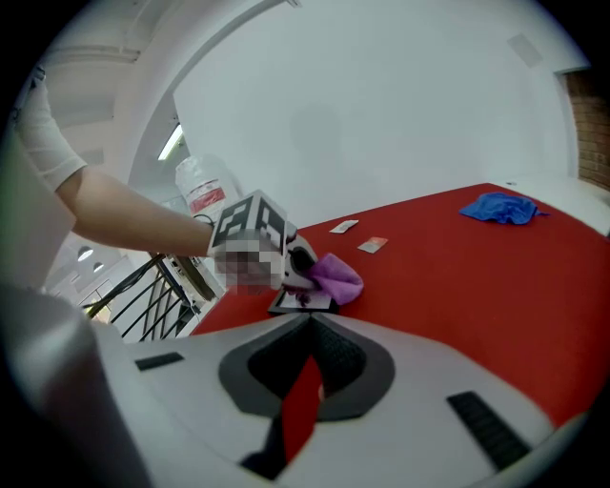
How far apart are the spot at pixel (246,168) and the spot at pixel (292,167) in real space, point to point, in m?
0.277
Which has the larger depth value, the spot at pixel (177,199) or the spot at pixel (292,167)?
spot at pixel (177,199)
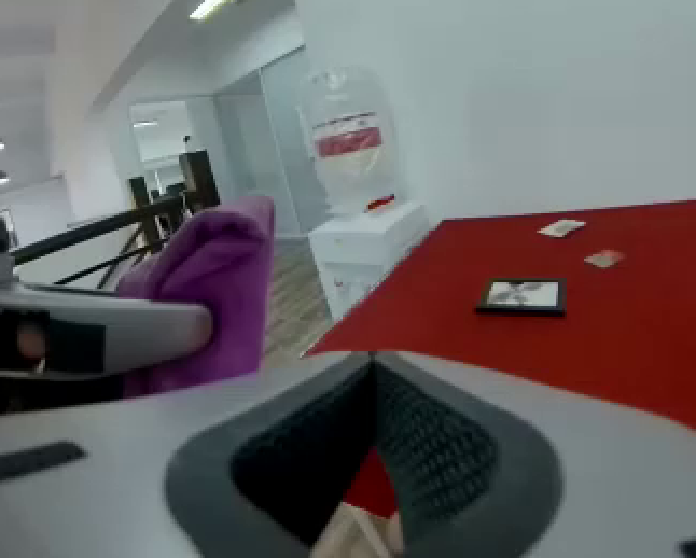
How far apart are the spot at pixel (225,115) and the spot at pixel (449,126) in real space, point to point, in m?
4.383
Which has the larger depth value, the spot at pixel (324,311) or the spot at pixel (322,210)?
spot at pixel (322,210)
